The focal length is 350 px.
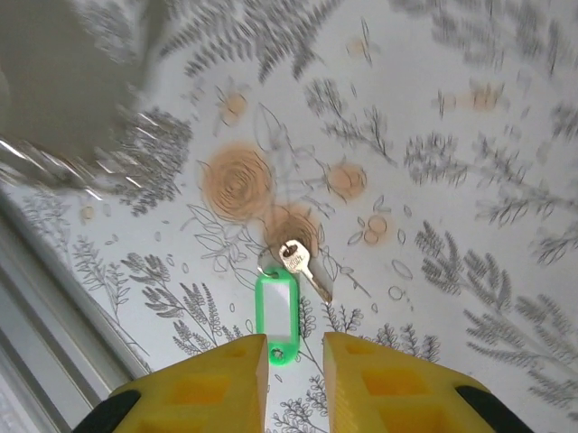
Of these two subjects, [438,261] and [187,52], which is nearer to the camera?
[438,261]

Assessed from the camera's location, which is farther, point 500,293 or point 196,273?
point 196,273

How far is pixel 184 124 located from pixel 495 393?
7.87 inches

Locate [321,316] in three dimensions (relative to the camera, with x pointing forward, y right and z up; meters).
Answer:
(0.171, 0.014, -0.048)

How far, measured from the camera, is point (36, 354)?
0.223 meters

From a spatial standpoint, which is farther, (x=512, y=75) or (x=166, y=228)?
(x=166, y=228)

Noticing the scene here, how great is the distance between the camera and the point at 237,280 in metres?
0.184

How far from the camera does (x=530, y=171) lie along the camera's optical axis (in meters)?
0.148

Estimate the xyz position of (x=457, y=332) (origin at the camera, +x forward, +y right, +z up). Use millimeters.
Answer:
(153, 73, -51)

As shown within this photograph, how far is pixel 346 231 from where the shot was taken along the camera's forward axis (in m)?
0.169

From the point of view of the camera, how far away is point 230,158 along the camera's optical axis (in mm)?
188

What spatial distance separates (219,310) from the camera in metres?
0.186

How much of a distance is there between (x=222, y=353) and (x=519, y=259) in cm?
13.2

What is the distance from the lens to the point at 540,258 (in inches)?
5.73

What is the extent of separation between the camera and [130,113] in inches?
8.20

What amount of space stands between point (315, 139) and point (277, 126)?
0.021m

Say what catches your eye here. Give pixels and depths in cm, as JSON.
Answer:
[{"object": "silver key", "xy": [302, 262], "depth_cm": 17.3}, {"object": "bright green plastic tag", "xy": [277, 311], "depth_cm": 17.4}]

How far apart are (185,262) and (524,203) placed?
16.6 cm
